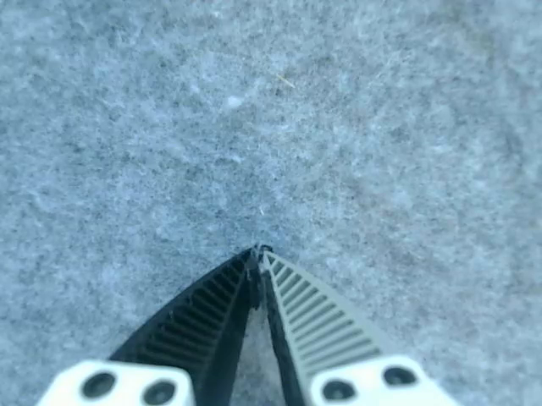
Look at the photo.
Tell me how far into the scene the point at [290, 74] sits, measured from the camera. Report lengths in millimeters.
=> About 167 millimeters.
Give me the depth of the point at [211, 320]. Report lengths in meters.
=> About 0.101 meters.
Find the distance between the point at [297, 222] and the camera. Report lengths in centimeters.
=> About 16.5 centimeters.
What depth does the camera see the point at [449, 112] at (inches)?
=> About 6.5 inches.
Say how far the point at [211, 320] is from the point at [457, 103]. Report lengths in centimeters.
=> About 13.5 centimeters.
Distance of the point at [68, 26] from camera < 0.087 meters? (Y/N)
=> N.
